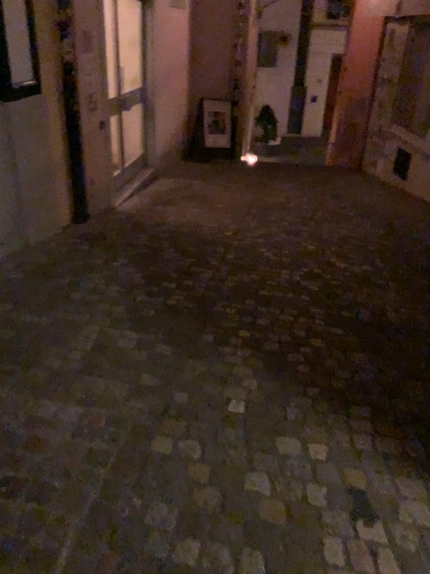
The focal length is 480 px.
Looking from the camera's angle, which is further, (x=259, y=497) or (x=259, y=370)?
(x=259, y=370)

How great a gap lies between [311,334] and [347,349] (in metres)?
0.24

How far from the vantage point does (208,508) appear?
5.05 ft

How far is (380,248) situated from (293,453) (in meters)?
3.15

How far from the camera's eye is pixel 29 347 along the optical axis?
234 cm

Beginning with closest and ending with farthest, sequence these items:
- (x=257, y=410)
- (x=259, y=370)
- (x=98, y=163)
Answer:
(x=257, y=410) < (x=259, y=370) < (x=98, y=163)

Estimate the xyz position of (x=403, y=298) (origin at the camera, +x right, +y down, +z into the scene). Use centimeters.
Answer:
(138, 13, 350)

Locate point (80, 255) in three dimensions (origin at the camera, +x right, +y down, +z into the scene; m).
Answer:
(-1.03, -0.19, 3.68)

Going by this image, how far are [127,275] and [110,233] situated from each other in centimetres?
108

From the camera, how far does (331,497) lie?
5.32ft

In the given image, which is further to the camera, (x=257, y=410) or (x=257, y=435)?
(x=257, y=410)

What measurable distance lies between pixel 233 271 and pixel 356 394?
166 cm

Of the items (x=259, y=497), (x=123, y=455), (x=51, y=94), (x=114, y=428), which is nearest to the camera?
(x=259, y=497)

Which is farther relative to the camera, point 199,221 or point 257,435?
point 199,221

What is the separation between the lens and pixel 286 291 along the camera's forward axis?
3408 millimetres

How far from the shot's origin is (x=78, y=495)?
155cm

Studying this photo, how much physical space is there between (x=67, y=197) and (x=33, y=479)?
3166 mm

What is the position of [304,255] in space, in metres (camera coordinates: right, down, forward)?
(0.79, -0.22, 4.19)

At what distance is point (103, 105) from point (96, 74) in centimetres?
30

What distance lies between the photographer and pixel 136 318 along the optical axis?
2.75 meters

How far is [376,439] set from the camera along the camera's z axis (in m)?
1.93

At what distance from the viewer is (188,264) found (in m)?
3.72

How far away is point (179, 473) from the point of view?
1.68m
